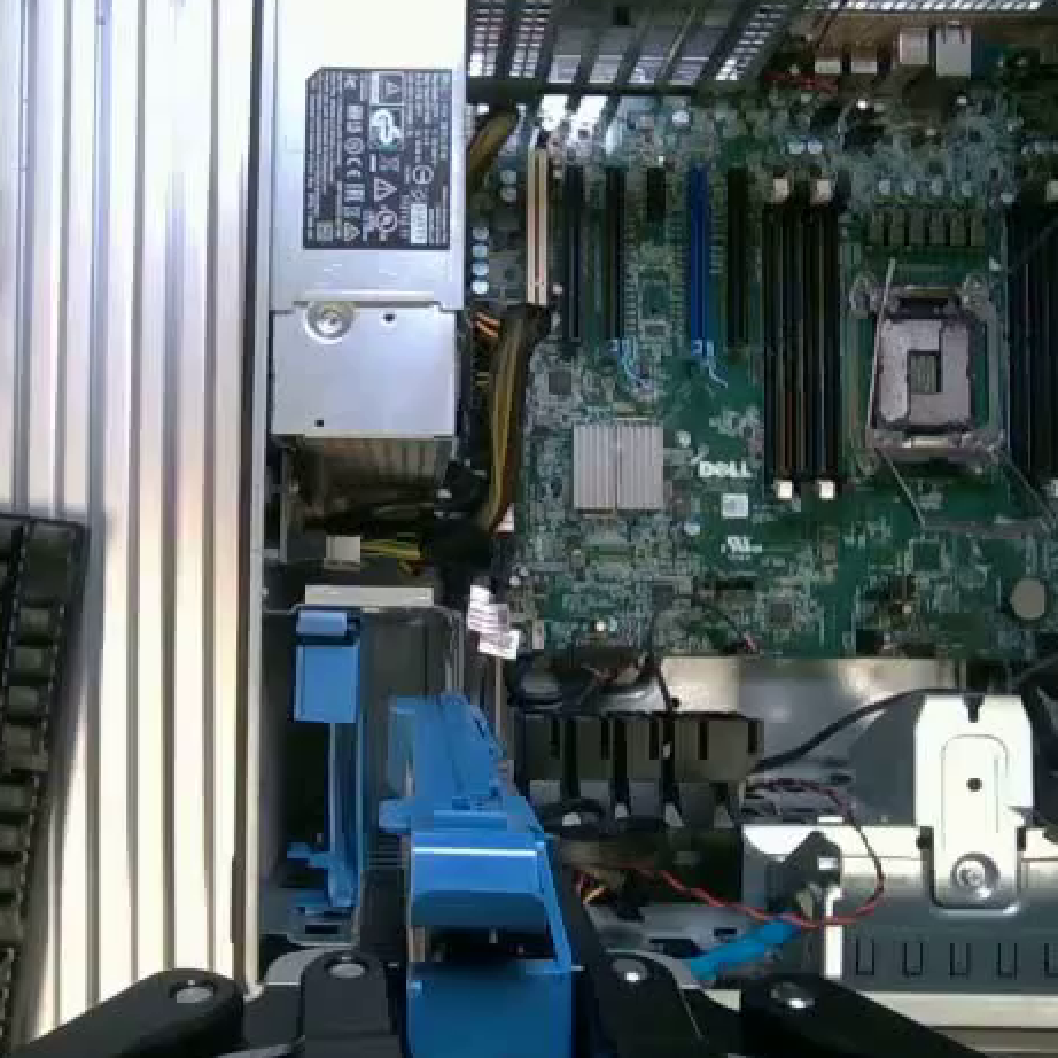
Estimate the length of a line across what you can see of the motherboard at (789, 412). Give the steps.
Actual size: about 28.7 cm
Edges: (788, 655), (792, 84)
Size in the image = sqrt((792 - 788)^2 + (655 - 84)^2) = 571 px
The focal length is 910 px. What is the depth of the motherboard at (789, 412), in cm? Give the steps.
Distance = focal length * actual size / size in the image = 910 * 28.7 / 571 = 45.7 cm
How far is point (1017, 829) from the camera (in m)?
0.359
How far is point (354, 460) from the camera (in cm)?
35.9
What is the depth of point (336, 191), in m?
0.306
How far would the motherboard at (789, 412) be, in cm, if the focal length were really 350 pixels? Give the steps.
Distance = focal length * actual size / size in the image = 350 * 28.7 / 571 = 17.6 cm
